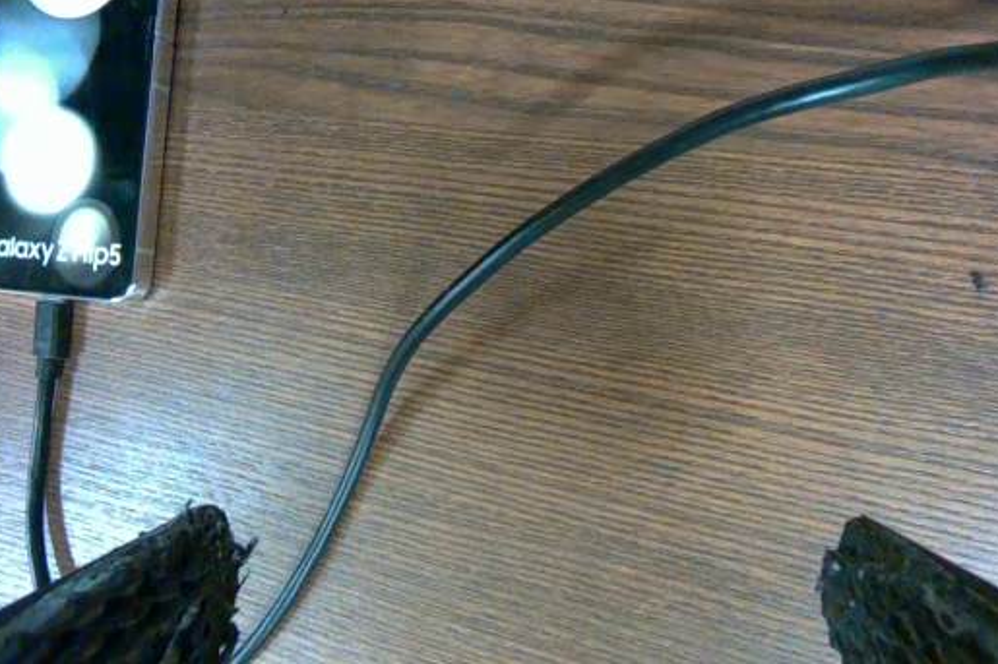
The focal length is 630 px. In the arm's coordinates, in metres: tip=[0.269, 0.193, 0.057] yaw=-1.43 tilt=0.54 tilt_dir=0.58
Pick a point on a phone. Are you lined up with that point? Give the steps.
Phone: at (82, 18)
Where the gripper would land: (605, 466)
Offset right in the picture ≈ -0.165 m
Offset up in the picture ≈ 0.133 m
Picture right, in the arm's axes = (cos(yaw), sin(yaw)) = (cos(-1.43), sin(-1.43)) = (0.140, -0.990)
Picture up, in the arm's axes = (-sin(yaw), cos(yaw)) = (0.990, 0.140)
Move = offset right × picture right + offset up × picture up = -0.165 × (0.140, -0.990) + 0.133 × (0.990, 0.140) = (0.109, 0.182) m
Target = tip + move = (0.269, 0.193) + (0.109, 0.182) = (0.378, 0.375) m
Length of the move = √(0.109² + 0.182²) = 0.212 m
Lined up (within 0.02 m)? 0.212 ≥ 0.02, so no
